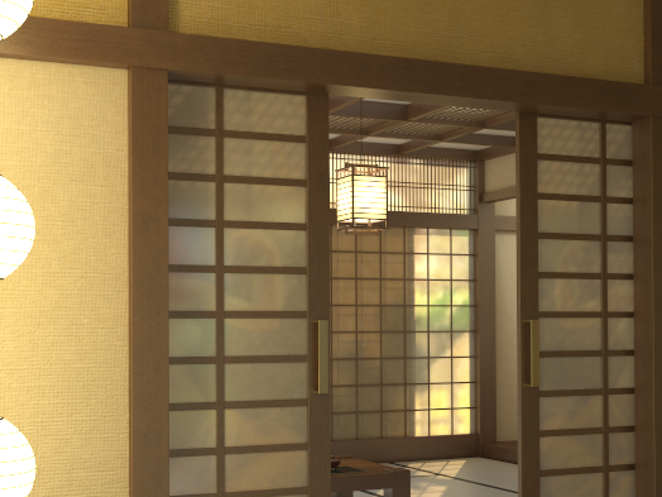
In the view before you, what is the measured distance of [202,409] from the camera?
14.4ft

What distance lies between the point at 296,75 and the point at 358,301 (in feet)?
20.2

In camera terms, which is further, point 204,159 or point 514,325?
point 514,325

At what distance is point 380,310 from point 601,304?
541cm

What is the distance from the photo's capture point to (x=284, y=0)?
4.53m

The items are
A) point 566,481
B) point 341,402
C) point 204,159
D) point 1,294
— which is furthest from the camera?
point 341,402

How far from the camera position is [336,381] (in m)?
10.3

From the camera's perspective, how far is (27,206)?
332cm

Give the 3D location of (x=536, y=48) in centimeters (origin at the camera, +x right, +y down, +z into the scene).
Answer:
(91, -88, 500)

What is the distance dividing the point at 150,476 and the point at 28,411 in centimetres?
50

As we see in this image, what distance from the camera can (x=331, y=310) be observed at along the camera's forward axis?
10.4 meters

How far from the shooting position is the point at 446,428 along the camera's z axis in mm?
10756

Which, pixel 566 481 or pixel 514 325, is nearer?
pixel 566 481

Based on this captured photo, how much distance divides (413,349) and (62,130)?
6.91 metres

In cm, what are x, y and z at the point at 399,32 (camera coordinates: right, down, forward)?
(29, -90, 473)

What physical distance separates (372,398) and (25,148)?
267 inches

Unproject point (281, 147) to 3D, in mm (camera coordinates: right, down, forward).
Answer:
(-203, -410, 4618)

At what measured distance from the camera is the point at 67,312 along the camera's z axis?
409 centimetres

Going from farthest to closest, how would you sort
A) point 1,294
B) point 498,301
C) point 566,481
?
1. point 498,301
2. point 566,481
3. point 1,294

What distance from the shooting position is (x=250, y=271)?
4523mm

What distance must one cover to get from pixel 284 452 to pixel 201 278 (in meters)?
0.78

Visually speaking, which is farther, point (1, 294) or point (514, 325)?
point (514, 325)

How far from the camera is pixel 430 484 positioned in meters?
8.84
